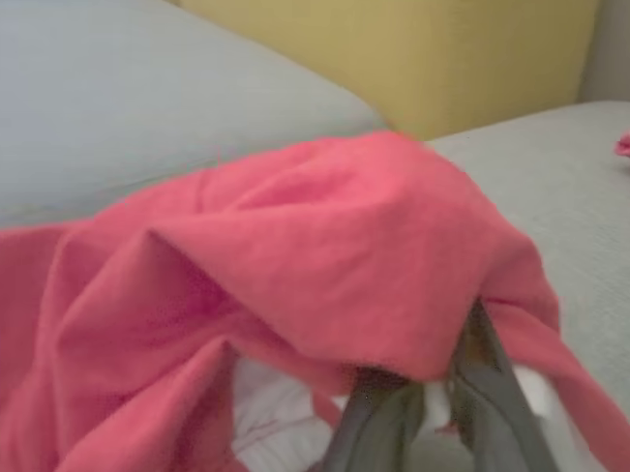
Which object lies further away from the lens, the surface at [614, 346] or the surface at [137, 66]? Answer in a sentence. Depth comparison of the surface at [614, 346] and the surface at [137, 66]: the farther is the surface at [137, 66].
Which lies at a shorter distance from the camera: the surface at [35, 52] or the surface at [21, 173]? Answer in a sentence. Comparing the surface at [35, 52] with the surface at [21, 173], the nearer to the camera is the surface at [21, 173].
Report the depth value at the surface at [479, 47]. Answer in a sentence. The estimated depth of the surface at [479, 47] from the camera is 57.4 cm.
